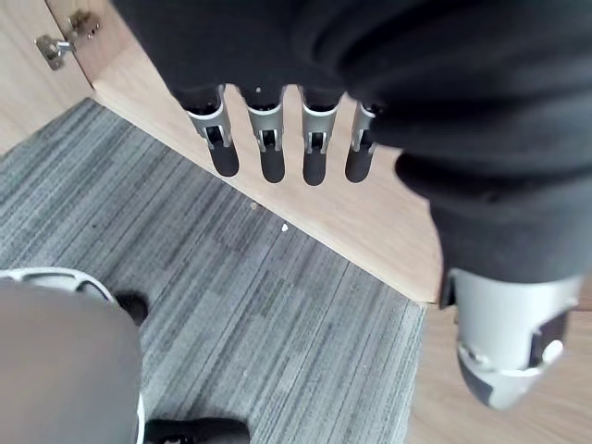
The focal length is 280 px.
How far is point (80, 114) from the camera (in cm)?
53.6
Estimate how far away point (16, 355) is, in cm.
12.8
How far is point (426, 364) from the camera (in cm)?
57.0
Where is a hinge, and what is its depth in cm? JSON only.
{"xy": [85, 25], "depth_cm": 41.0}
